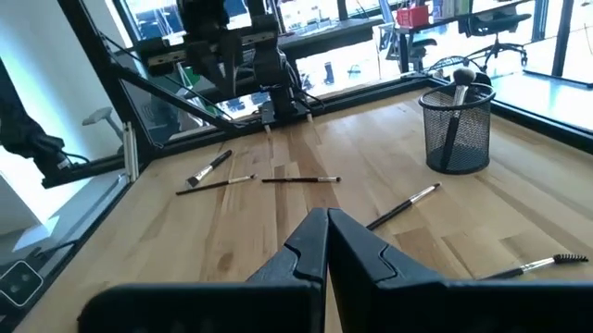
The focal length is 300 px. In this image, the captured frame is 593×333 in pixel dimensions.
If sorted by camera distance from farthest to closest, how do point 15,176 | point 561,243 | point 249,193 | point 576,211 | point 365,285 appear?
point 15,176 → point 249,193 → point 576,211 → point 561,243 → point 365,285

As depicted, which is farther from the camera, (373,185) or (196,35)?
(373,185)

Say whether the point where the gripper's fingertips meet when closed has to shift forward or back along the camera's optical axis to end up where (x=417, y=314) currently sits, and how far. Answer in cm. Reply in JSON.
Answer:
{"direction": "back", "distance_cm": 6.6}

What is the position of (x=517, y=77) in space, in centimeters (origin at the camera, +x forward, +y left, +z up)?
(300.6, -215.5, 91.0)

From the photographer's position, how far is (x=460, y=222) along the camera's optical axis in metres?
0.327

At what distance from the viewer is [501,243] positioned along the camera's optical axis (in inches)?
11.40

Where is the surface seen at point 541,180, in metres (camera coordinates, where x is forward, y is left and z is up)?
(0.353, -0.282, -0.016)

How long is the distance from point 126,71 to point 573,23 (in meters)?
3.431

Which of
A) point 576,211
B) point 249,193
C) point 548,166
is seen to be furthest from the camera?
point 249,193

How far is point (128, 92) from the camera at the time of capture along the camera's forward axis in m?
0.682

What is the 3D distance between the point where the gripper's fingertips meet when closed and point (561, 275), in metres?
0.256

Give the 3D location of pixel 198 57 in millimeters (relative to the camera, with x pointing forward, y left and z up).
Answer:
(376, 130, 137)

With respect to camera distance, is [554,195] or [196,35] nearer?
[554,195]

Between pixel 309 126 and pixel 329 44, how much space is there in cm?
53.6

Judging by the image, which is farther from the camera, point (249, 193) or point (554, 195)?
point (249, 193)

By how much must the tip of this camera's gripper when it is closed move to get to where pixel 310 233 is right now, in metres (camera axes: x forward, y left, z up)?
(-0.027, 0.008, 0.001)

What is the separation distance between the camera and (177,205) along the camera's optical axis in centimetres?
51.5

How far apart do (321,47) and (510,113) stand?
0.745 metres

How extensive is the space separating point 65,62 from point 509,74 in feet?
14.752

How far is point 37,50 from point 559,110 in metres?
4.381

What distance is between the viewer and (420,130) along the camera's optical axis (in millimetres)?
547

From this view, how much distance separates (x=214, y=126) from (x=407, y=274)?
806 millimetres

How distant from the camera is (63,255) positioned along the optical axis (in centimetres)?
44.2

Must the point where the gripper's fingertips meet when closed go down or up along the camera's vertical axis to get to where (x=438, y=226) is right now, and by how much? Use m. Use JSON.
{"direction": "down", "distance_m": 0.046}

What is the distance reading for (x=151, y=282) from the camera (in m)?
0.360

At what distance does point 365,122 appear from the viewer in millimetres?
640

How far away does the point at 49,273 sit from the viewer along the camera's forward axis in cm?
41.0
